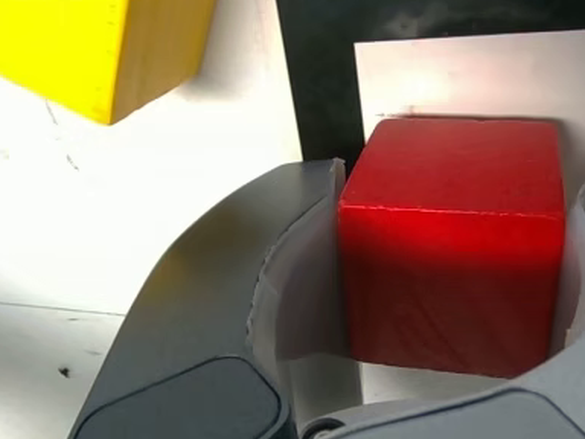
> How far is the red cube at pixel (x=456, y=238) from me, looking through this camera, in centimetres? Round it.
Its depth is about 10 cm.
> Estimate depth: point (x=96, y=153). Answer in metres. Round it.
About 0.19 m from the camera.
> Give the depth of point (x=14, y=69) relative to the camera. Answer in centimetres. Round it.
13 cm, roughly.
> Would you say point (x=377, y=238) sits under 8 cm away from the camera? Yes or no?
No.
